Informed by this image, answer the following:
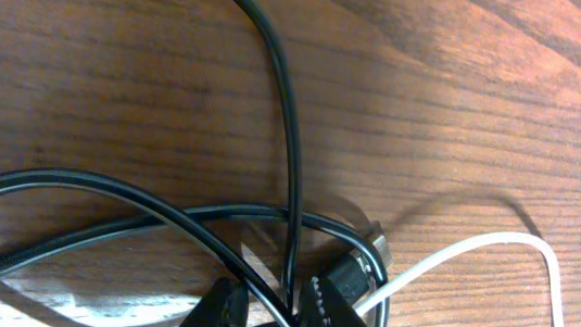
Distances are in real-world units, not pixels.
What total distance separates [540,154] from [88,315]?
154mm

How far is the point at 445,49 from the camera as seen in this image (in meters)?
0.10

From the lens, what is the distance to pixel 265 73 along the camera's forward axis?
8.7cm

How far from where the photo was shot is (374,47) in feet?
0.31

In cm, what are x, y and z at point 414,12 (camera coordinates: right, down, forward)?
(3.3, -4.1, 9.8)

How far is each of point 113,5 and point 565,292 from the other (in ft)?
0.66

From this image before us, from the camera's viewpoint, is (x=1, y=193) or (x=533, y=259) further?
(x=533, y=259)

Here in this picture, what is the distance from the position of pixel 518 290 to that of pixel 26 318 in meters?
0.17

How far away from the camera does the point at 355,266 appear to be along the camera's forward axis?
0.11m

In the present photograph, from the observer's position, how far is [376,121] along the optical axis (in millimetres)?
102

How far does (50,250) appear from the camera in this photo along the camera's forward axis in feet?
0.25

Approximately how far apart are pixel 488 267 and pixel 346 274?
0.07 metres

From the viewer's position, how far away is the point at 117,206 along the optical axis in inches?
3.22

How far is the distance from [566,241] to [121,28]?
179mm

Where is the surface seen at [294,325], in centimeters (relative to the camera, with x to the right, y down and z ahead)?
(0.1, 4.6, 9.9)

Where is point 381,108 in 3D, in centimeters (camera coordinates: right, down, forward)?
(2.6, -1.6, 10.1)

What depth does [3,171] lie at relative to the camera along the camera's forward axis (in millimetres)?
72

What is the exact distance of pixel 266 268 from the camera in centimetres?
10.1

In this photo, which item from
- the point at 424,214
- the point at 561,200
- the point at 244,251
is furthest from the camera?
the point at 561,200

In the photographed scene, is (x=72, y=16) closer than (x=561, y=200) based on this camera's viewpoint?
Yes

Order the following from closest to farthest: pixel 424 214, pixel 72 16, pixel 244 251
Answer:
pixel 72 16, pixel 244 251, pixel 424 214
